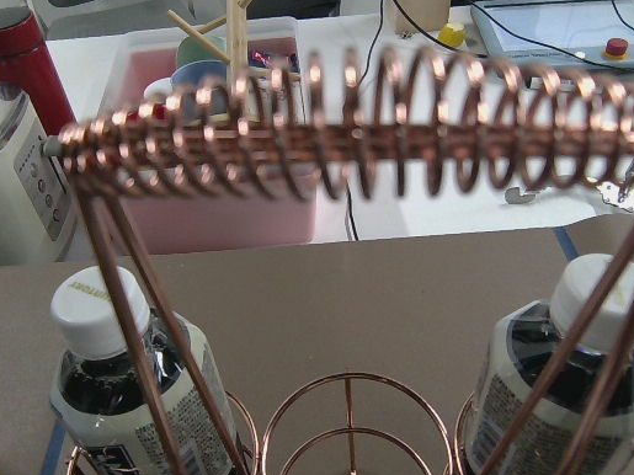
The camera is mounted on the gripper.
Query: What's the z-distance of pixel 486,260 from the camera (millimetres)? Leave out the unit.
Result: 486
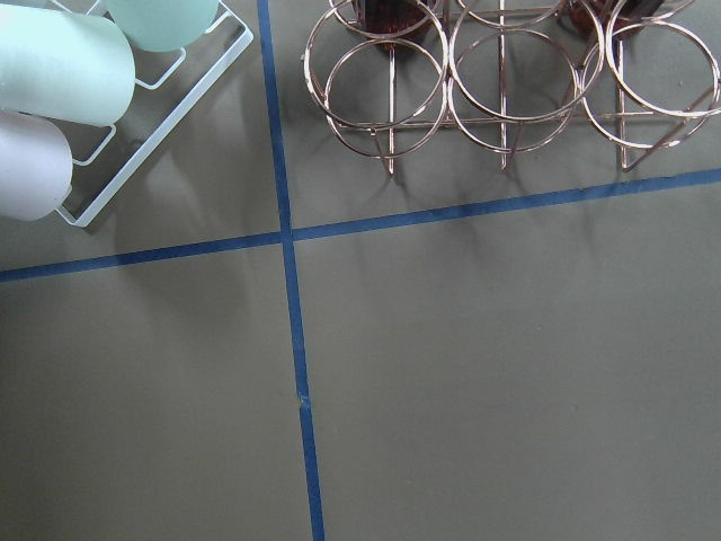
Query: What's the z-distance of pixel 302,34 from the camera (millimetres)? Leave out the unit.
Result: 444
